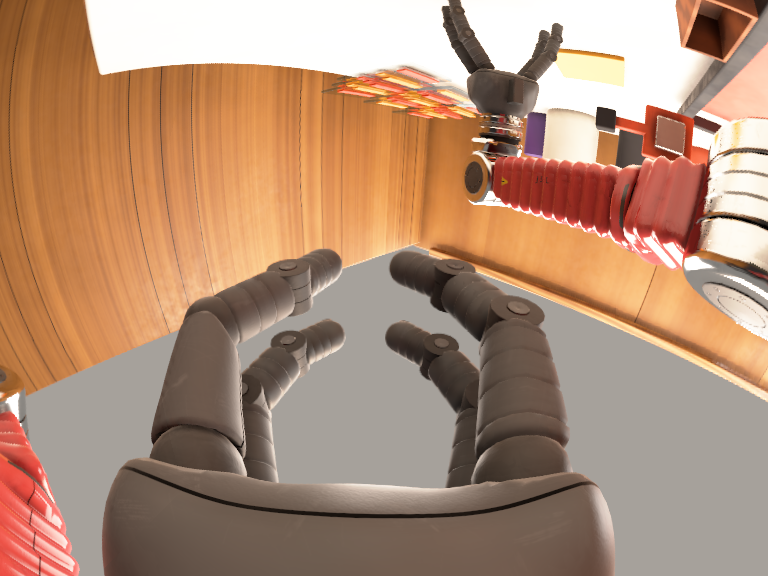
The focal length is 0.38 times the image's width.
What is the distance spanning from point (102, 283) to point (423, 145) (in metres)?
2.20

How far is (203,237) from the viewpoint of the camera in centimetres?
116.7

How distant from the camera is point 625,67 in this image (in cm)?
33.1

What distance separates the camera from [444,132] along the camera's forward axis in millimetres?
1959

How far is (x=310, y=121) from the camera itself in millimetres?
1343

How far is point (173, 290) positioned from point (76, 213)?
58.9 centimetres

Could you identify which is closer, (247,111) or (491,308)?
(491,308)

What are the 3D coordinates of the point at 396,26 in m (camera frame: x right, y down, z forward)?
(0.025, -0.513, 0.419)

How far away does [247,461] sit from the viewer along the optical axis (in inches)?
2.70

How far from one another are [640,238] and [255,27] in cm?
66.9

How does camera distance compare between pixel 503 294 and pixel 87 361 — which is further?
pixel 87 361

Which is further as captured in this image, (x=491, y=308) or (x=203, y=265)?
(x=203, y=265)

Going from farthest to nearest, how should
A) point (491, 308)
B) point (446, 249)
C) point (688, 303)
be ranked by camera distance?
point (446, 249)
point (688, 303)
point (491, 308)

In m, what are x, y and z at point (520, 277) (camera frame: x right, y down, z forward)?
(0.958, -0.074, 1.922)

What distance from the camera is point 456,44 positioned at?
28.3cm

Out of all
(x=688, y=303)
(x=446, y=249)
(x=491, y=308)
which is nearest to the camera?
(x=491, y=308)

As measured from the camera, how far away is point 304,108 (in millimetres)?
1285

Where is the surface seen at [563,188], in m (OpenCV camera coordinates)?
(0.162, -0.090, 0.222)

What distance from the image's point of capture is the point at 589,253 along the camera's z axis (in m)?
1.53

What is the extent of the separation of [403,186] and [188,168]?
1.46 metres

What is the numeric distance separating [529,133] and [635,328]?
1339 millimetres

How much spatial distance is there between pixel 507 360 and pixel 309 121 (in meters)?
1.61

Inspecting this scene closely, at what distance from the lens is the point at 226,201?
119.2cm
